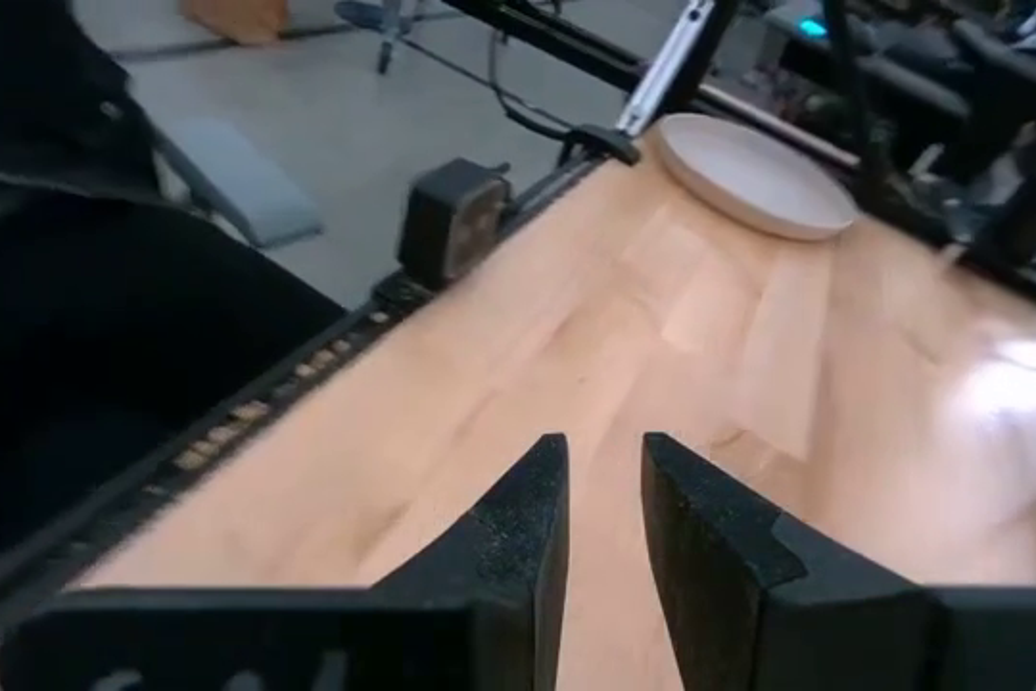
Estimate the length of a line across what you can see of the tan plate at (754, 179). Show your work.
Real span ≈ 18.0 cm
Edges: (657, 126), (844, 227)
Span in pixels = √((844 − 657)² + (227 − 126)²) = 213 px
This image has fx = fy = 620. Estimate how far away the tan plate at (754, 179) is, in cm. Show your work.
Distance from the camera = focal length × real span / span in pixels = 620 × 18.0 / 213 = 52.4 cm
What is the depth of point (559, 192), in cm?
42.1
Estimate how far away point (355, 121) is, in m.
2.01
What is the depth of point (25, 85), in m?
0.37
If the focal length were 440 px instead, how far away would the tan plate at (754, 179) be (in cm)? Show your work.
Distance from the camera = focal length × real span / span in pixels = 440 × 18.0 / 213 = 37.2 cm
